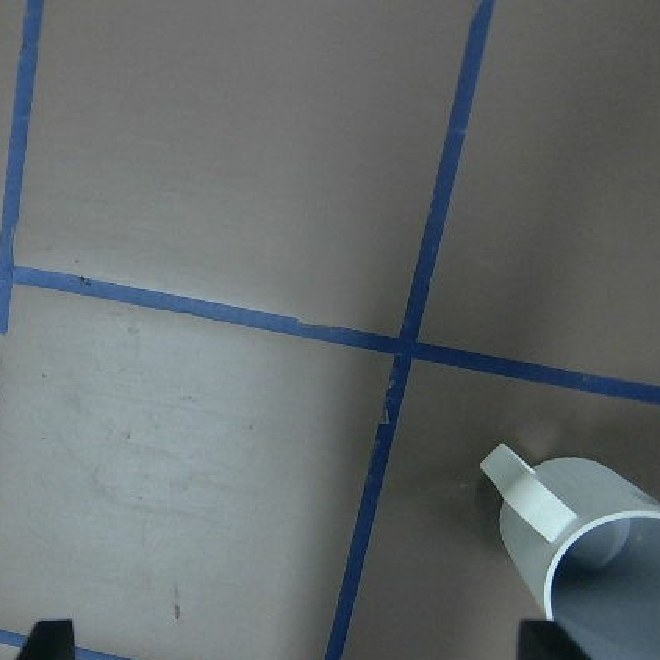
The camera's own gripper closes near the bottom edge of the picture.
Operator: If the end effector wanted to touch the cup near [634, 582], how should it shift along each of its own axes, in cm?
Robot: right 20.5 centimetres, then down 8.1 centimetres, then forward 23.1 centimetres
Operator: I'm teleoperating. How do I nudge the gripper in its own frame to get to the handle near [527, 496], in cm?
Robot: right 12.7 centimetres, then down 2.0 centimetres, then forward 18.8 centimetres
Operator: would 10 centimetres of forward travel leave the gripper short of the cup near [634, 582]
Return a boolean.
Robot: true
